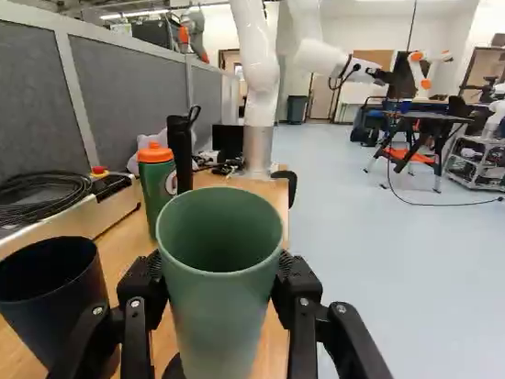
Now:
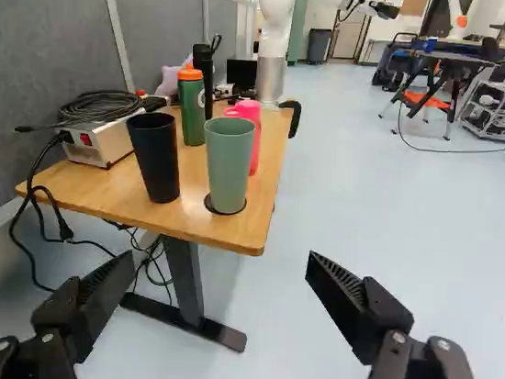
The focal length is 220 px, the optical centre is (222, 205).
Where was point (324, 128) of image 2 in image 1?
[314, 184]
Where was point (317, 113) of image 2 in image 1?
[306, 171]
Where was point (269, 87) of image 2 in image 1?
[258, 156]
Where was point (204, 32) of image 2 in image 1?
[188, 99]
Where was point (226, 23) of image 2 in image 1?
[211, 91]
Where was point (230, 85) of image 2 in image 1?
[215, 153]
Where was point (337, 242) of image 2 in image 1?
hidden
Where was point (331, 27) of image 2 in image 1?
[307, 94]
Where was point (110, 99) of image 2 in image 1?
[53, 181]
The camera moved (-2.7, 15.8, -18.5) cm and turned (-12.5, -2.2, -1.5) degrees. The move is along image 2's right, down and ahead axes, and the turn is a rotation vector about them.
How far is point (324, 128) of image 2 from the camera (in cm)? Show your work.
Same point in image 1: (314, 184)
Lens distortion: small
With the camera's turn undone = (314, 184) rotated by (12.5, 2.2, 1.5) degrees = (330, 136)
Disparity in y = 136 - 128 = 8 px, too small to triangulate
Depth ≈ 274.0 cm
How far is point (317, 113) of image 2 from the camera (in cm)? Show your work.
Same point in image 1: (306, 171)
Lens distortion: small
With the camera's turn undone = (306, 171) rotated by (12.5, 2.2, 1.5) degrees = (323, 121)
Disparity in y = 121 - 113 = 8 px, too small to triangulate
Depth ≈ 322.3 cm
